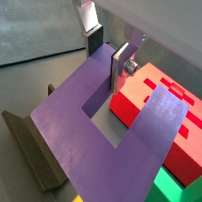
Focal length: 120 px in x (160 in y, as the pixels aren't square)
The camera is separated from the red board near (134, 87) by 0.315 m.
A straight line from pixel (94, 40) to the red board near (134, 87) would be 0.210 m long.
Pixel (13, 35) lies at a distance from pixel (60, 151) of about 0.337 m.
The camera sees pixel (60, 151) at a depth of 0.093 m.
